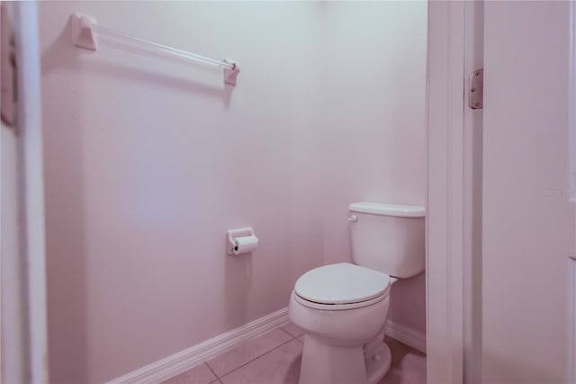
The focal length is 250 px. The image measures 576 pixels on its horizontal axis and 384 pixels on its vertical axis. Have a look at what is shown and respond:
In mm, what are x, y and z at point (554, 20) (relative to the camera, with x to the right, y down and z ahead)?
(461, -296, 440)

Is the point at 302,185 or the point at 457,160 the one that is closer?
the point at 457,160

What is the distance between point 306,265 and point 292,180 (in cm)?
57

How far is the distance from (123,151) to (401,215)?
123 centimetres

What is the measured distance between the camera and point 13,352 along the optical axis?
259 millimetres

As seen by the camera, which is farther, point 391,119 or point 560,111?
point 391,119

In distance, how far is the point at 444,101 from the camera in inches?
23.5

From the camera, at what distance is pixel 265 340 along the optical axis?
4.60 ft

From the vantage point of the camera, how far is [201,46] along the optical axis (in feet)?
3.99

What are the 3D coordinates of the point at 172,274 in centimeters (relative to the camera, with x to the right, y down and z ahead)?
(-52, 37, 115)

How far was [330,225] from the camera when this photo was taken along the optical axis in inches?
68.0

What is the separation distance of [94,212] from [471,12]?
1.29 meters

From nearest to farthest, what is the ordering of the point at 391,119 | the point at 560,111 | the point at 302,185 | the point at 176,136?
1. the point at 560,111
2. the point at 176,136
3. the point at 391,119
4. the point at 302,185

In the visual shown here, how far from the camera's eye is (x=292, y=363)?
3.98ft

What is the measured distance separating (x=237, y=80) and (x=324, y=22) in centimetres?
83

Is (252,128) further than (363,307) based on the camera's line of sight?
Yes

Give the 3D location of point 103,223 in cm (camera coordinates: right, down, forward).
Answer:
(-71, 12, 99)

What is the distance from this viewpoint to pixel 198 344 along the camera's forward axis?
1229 mm

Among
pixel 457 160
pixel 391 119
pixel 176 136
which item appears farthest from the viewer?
pixel 391 119

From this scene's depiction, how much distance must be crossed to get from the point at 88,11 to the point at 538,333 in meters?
1.59

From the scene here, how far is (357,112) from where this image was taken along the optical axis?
60.8 inches

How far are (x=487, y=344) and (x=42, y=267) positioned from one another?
2.55 ft

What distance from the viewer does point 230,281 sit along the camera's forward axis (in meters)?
1.34
